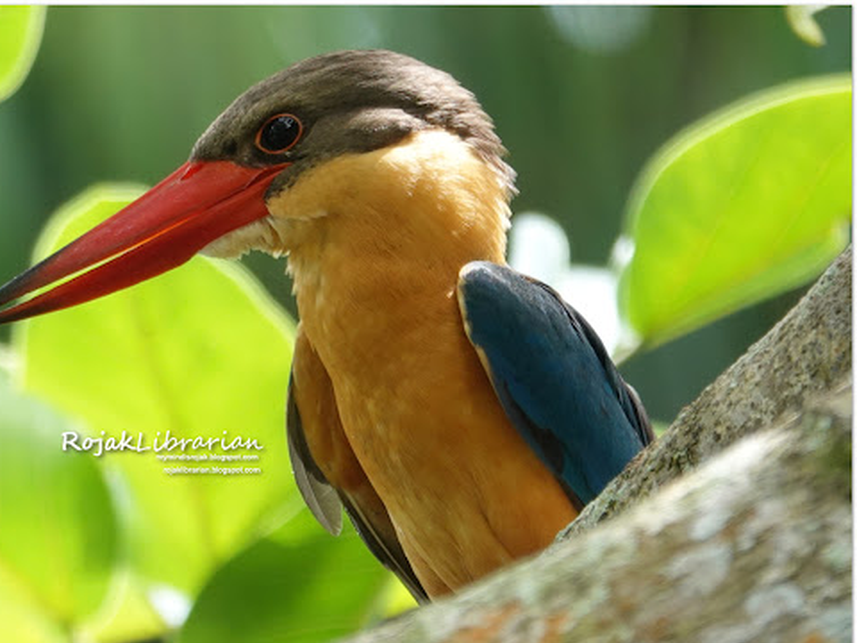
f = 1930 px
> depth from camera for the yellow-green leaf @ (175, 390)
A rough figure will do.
The scene depth at the yellow-green leaf @ (175, 390) is 512 mm.
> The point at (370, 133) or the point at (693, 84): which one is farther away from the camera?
Of the two, the point at (370, 133) and the point at (693, 84), the farther is the point at (693, 84).
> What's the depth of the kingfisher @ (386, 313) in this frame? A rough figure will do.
From the lens, the kingfisher @ (386, 313) is about 540 mm away.
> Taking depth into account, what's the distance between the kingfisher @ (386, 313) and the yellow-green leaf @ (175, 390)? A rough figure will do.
In the real scene, the kingfisher @ (386, 313) and the yellow-green leaf @ (175, 390) are separated by 67 mm, point to point.
